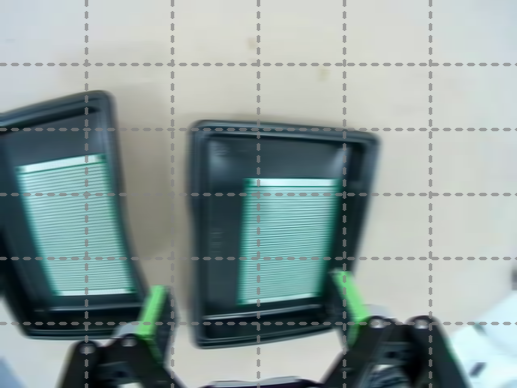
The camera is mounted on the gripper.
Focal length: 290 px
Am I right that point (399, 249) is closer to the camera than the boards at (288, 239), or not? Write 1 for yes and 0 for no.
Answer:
0
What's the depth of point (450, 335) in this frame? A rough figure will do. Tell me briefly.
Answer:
Depth: 415 mm.
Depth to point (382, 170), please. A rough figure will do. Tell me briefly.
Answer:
Looks like 249 mm.
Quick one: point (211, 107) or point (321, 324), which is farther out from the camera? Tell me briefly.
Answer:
Probably point (321, 324).
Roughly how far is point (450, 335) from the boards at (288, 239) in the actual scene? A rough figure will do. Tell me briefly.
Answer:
~430 mm
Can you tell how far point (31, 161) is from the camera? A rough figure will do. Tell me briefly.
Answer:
About 170 mm from the camera.
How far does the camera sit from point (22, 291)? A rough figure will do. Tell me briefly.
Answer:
Approximately 188 mm.
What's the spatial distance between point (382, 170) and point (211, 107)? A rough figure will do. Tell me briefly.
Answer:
roughly 160 mm
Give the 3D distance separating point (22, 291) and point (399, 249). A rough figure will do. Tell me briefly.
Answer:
Straight line: 377 mm.
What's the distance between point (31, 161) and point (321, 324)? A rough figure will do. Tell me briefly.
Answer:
Around 288 mm, point to point.
